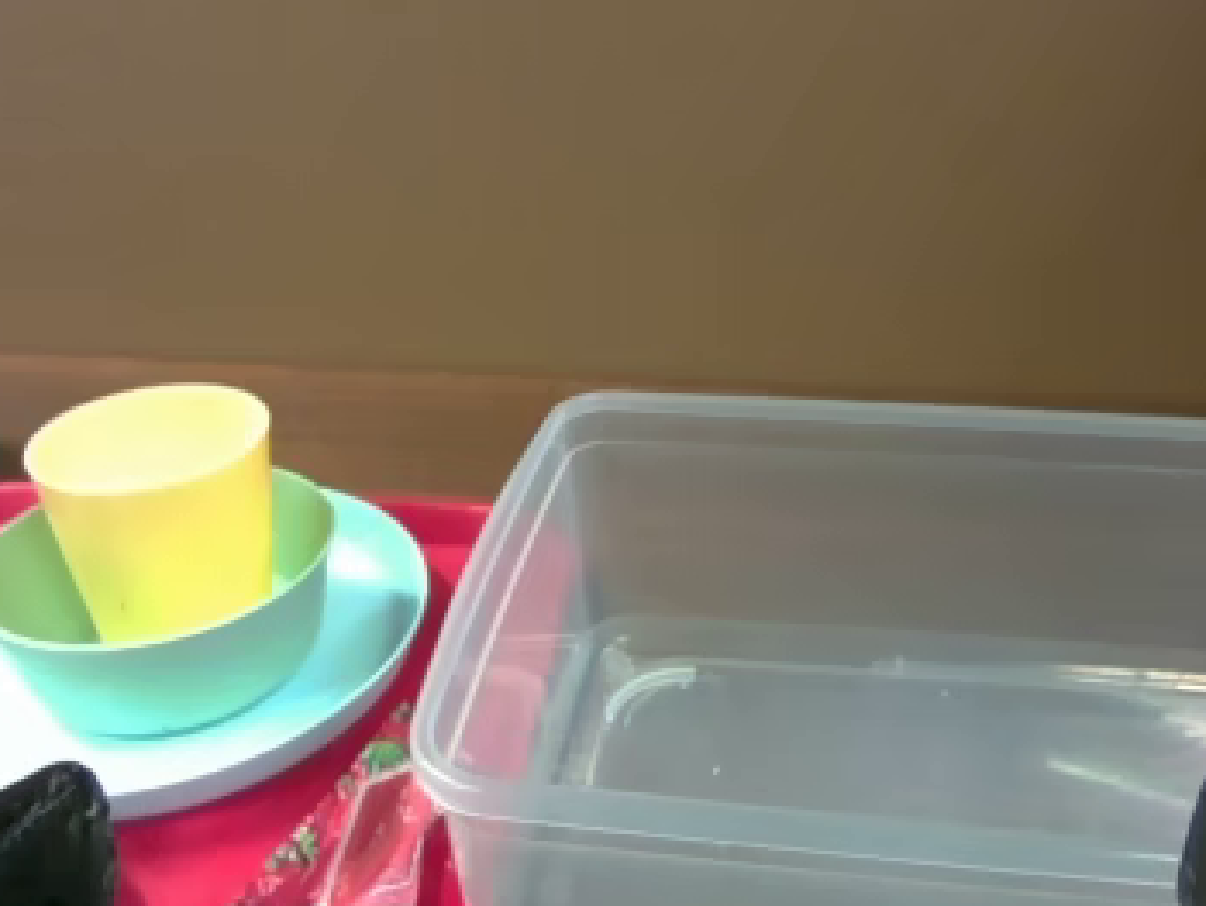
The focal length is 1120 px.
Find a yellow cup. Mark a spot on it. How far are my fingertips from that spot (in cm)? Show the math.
Where the fingertips would meet: pixel (645, 820), depth ≈ 9.5 cm
Yellow cup: pixel (132, 497), depth ≈ 33.2 cm
Forward = object depth - fingertip depth = 33.2 - 9.5 = 23.7 cm
Right of the fingertips ≈ -15.3 cm
Down from the fingertips ≈ -0.9 cm
Distance = √(forward² + right² + down²) = √(23.7² + (-15.3)² + (-0.9)²) = 28.2 cm
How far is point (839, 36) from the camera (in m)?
0.537
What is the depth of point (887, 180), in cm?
56.4
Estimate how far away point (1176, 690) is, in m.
0.377
